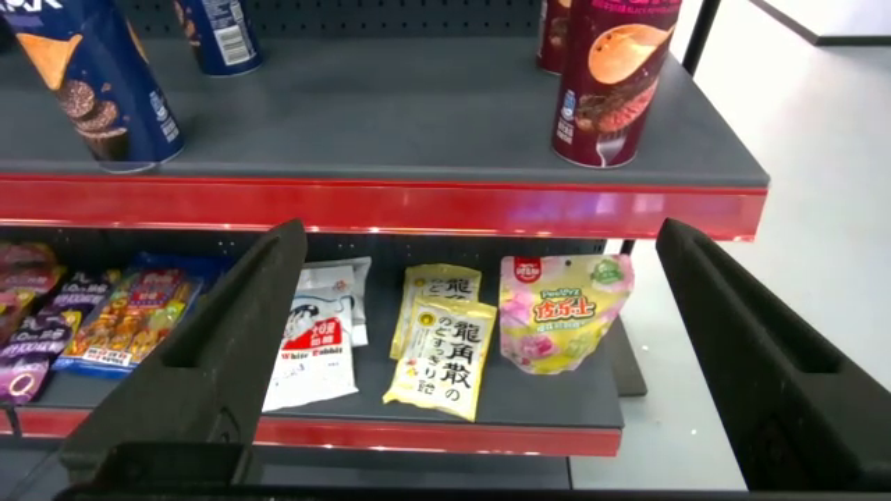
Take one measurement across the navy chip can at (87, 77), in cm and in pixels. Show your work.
Actual span ≈ 6.2 cm
Edges: (57, 97), (138, 44)
Apparent span = sqrt((138 - 57)^2 + (97 - 44)^2) = 97 px
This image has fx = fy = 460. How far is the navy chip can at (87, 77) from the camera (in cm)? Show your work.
Distance from the camera = focal length * actual span / apparent span = 460 * 6.2 / 97 = 29.4 cm
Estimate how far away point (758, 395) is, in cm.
8.6
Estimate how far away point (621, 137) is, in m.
0.33
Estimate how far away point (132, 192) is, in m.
0.35
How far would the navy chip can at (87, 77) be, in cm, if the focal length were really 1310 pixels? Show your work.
Distance from the camera = focal length * actual span / apparent span = 1310 * 6.2 / 97 = 83.7 cm
